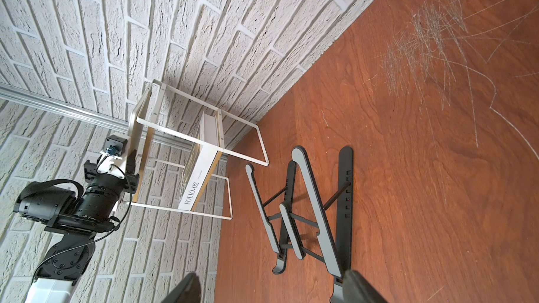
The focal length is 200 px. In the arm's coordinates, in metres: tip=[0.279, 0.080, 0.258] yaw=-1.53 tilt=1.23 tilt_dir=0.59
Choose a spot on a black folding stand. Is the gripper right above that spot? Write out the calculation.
Black folding stand: pixel (341, 244)
Spot straight below the gripper: (462, 284)
Offset right in the image ≈ -0.151 m
Offset up in the image ≈ 0.055 m
Image right, in the arm's axes = (cos(yaw), sin(yaw)) = (cos(-1.53), sin(-1.53)) = (0.041, -0.999)
Image up, in the arm's axes = (-sin(yaw), cos(yaw)) = (0.999, 0.041)
Move = offset right · image right + offset up · image up = -0.151 · (0.041, -0.999) + 0.055 · (0.999, 0.041) = (0.049, 0.153) m
Target = tip + move = (0.279, 0.080) + (0.049, 0.153) = (0.328, 0.233) m
Distance to move = √(0.049² + 0.153²) = 0.161 m
Lined up (within 0.02 m)? 0.161 ≥ 0.02, so no
